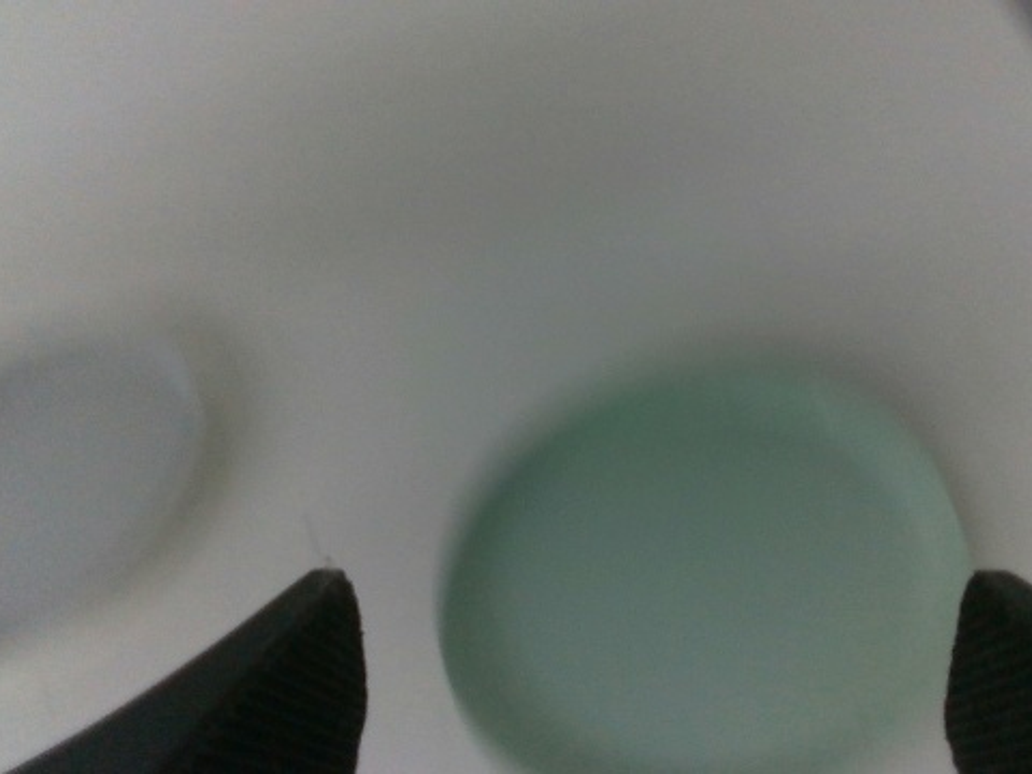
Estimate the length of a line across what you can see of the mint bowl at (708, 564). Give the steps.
True size ≈ 19.2 cm
Edges: (446, 567), (970, 567)
Size in pixels = 970 - 446 = 524 px
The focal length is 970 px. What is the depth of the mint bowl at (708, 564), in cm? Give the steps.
Depth = focal length × true size / size in pixels = 970 × 19.2 / 524 = 35.5 cm
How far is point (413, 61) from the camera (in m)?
0.604
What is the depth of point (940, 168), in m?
0.452
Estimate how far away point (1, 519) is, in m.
0.458
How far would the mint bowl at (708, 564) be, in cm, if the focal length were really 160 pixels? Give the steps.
Depth = focal length × true size / size in pixels = 160 × 19.2 / 524 = 5.9 cm
